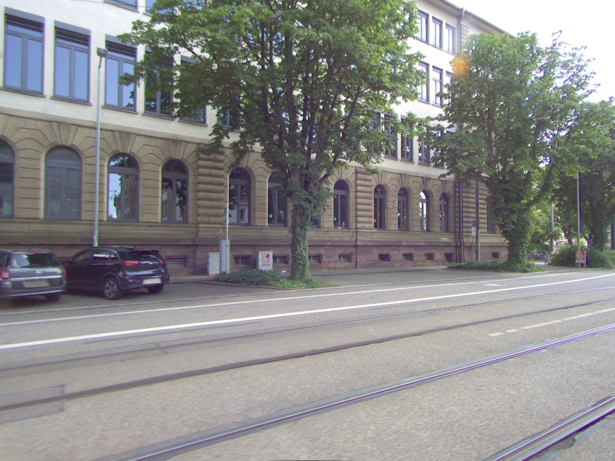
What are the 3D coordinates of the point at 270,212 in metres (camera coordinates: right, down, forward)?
(-2.37, -1.10, 23.90)

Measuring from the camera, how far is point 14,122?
1485 centimetres

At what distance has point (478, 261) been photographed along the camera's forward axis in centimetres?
2447

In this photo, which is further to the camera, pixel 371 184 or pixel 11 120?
pixel 371 184

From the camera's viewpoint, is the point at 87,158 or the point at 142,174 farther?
the point at 142,174

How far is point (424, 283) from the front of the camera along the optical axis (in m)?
15.0

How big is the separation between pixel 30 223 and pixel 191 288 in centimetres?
728

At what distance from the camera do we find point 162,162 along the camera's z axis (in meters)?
18.1

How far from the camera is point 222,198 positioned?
19.3 meters

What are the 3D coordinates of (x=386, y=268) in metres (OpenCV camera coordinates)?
(4.68, 2.20, 22.50)

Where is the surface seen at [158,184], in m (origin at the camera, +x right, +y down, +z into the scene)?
(-6.96, -2.07, 17.81)

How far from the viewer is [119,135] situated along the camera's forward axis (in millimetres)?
16721

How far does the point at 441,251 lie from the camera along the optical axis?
28215 millimetres

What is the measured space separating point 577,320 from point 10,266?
1308cm

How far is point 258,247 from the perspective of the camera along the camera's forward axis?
65.9ft

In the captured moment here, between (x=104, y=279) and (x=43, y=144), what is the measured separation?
7.67m

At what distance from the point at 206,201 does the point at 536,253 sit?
36.3 metres

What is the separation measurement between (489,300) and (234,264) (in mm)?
12524

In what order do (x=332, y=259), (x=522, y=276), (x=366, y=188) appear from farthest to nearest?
(x=366, y=188) → (x=332, y=259) → (x=522, y=276)

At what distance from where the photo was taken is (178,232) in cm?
1801

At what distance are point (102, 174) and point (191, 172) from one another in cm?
382

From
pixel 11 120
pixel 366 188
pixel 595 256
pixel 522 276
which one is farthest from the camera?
pixel 595 256

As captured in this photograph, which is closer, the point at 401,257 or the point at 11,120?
the point at 11,120
